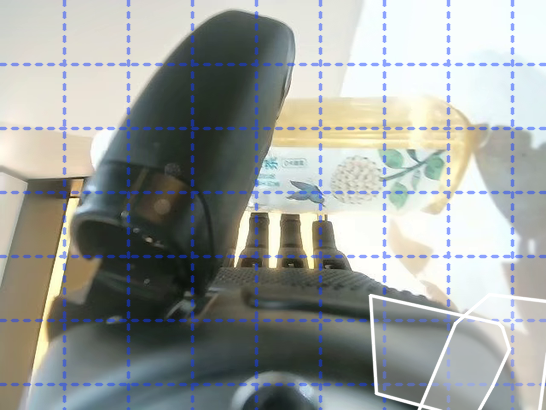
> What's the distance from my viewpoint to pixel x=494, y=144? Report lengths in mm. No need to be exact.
Maybe 93 mm.
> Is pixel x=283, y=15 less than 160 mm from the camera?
no
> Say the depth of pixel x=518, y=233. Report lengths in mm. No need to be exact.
I'd say 84 mm.
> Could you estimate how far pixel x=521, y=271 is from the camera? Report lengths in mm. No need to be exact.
Maybe 82 mm.
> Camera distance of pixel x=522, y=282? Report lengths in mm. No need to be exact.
Depth: 82 mm.
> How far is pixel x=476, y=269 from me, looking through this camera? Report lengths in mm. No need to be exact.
The depth is 102 mm.
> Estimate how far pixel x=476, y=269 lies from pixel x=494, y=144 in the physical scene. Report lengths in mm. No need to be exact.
Close to 49 mm.
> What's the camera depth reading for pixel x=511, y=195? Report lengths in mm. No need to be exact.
It's roughly 87 mm from the lens.
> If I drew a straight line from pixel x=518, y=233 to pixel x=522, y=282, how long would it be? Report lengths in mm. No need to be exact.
Estimated: 16 mm.
